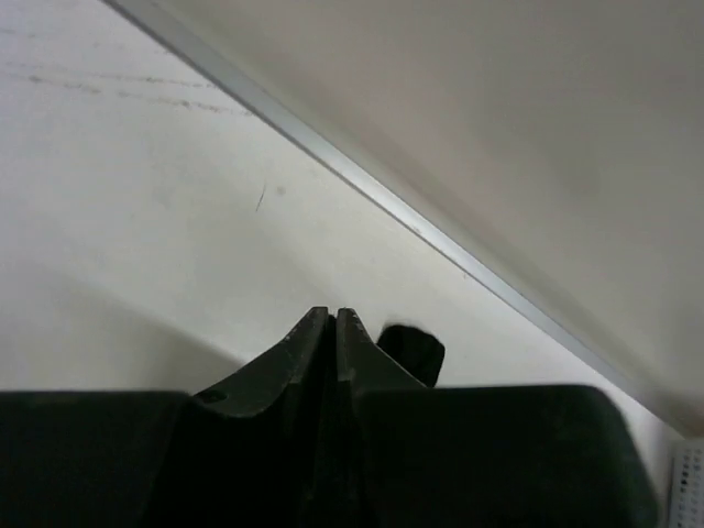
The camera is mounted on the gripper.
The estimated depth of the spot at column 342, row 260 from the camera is 38.9 cm.
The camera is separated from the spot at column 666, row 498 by 55.6 cm.
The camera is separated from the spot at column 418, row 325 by 41.5 cm.
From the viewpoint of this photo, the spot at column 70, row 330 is 28.2 cm away.
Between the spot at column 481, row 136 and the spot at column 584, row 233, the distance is 13.2 cm.
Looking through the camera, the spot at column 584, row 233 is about 37.0 cm away.
